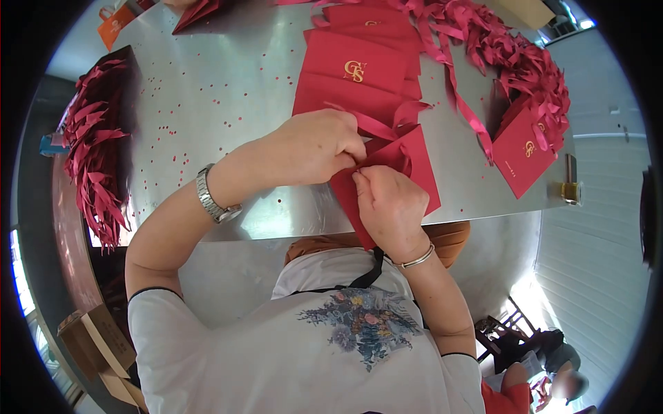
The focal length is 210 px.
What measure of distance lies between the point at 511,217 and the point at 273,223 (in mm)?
1460

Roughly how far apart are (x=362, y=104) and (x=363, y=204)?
0.133 metres

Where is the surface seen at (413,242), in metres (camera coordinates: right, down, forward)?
(0.094, 0.030, 0.239)

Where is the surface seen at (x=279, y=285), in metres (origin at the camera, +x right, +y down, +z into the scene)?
(-0.112, 0.137, 0.403)

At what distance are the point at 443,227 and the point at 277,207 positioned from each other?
1.364ft

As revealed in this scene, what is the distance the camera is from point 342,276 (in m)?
0.361

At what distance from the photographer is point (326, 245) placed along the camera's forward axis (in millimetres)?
448

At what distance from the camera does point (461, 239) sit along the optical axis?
51.8 centimetres

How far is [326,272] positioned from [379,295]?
104mm

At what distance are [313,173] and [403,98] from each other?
17.9 centimetres

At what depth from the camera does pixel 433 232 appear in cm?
48.6

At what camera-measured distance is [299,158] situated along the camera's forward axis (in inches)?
6.86

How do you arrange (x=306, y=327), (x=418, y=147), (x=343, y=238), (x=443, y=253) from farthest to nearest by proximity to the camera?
(x=443, y=253), (x=343, y=238), (x=418, y=147), (x=306, y=327)

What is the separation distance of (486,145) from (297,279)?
16.90 inches

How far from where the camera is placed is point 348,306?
0.277 m

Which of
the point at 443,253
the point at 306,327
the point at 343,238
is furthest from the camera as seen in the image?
the point at 443,253

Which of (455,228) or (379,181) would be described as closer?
(379,181)

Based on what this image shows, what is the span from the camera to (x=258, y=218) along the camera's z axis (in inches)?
11.69

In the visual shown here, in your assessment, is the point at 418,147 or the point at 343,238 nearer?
the point at 418,147

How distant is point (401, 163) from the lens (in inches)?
10.41

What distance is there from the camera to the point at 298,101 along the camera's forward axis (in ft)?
0.815

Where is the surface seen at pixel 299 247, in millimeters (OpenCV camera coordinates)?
(-77, 65, 458)

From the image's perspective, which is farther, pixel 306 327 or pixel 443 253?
pixel 443 253
